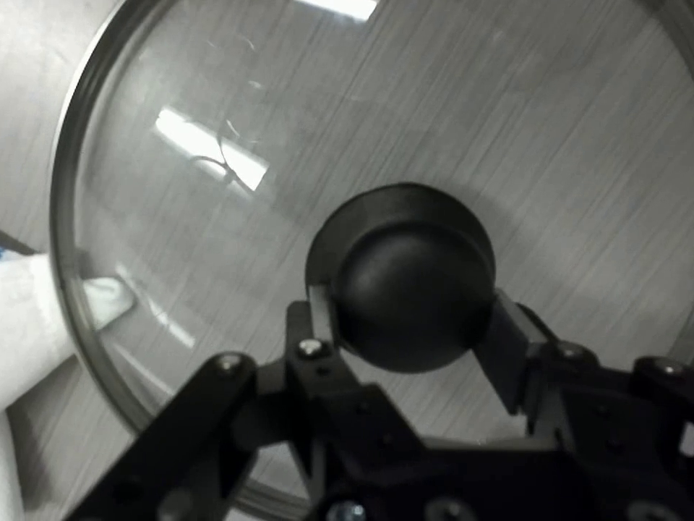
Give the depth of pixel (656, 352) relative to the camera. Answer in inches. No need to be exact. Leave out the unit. 8
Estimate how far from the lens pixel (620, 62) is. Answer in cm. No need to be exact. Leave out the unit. 18
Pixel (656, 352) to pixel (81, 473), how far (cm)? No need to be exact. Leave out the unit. 24
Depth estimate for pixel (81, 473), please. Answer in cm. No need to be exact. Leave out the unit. 23
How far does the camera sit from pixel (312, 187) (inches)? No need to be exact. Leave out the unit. 8
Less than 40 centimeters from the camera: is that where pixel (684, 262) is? yes
